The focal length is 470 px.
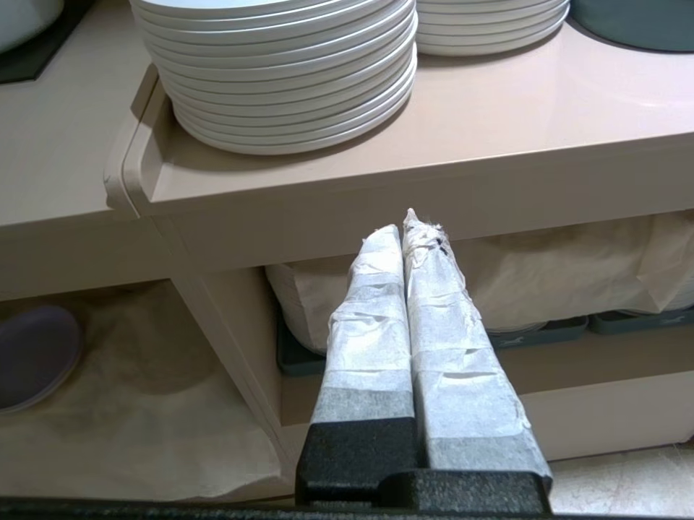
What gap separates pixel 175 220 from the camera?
0.395 metres

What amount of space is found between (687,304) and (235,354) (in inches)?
27.69

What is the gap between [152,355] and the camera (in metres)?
0.761

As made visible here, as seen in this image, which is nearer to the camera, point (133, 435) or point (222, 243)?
point (222, 243)

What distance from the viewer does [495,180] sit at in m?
0.382

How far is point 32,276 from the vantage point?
0.423 meters

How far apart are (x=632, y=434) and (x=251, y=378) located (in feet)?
2.639

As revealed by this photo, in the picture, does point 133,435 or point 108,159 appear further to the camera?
point 133,435

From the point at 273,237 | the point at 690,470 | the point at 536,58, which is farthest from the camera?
the point at 690,470

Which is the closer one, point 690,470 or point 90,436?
point 90,436

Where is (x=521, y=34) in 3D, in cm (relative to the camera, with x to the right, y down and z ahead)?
(17.5, -22.7, 45.8)

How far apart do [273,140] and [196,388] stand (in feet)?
1.587

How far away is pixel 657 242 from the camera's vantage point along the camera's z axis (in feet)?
1.993

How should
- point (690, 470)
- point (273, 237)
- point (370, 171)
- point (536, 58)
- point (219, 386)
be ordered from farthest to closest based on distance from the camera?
point (690, 470)
point (219, 386)
point (536, 58)
point (273, 237)
point (370, 171)

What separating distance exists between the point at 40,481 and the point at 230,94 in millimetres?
708

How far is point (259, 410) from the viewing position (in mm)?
679

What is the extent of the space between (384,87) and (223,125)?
0.135 metres

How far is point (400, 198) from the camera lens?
1.272 ft

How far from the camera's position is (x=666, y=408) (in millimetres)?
841

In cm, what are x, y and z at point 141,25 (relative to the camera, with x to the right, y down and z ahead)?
(-15.1, -17.3, 34.5)

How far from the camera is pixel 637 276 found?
0.645m

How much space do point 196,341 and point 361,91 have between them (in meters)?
0.542

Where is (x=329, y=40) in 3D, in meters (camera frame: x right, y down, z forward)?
(-0.012, -0.154, 0.326)
